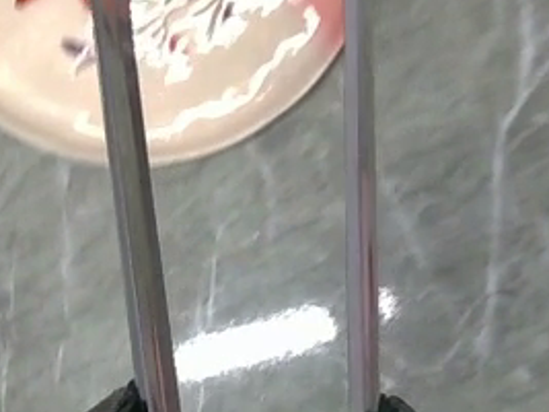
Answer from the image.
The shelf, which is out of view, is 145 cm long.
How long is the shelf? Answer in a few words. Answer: 145 cm
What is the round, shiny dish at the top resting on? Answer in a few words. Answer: The grey veined surface
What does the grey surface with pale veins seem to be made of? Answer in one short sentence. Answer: It seems to be made of marble or a marble-look material.
Guess how far the plate at x=237, y=83 is from the lens. Report lengths in metres. Answer: About 0.357 m.
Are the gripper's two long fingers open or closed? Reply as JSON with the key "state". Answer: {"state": "open"}
